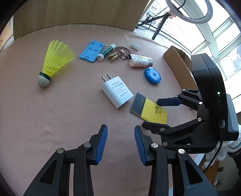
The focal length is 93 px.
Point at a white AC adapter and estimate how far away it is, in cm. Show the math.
Pixel: (116, 91)
Endpoints: (108, 80), (125, 102)
Size in the image = sqrt((125 - 108)^2 + (102 - 80)^2) = 28 px
Actual size ≈ 4.7 cm
Depth = focal length * actual size / size in the image = 93 * 4.7 / 28 = 15.6 cm
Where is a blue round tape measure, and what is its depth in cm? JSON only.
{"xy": [152, 75], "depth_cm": 22.0}
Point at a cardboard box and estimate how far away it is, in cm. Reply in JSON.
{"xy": [179, 68], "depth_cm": 27.6}
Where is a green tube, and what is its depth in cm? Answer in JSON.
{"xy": [106, 52], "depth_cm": 19.0}
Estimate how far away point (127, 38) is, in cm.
27.5
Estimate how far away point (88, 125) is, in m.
0.137
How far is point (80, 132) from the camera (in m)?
0.128
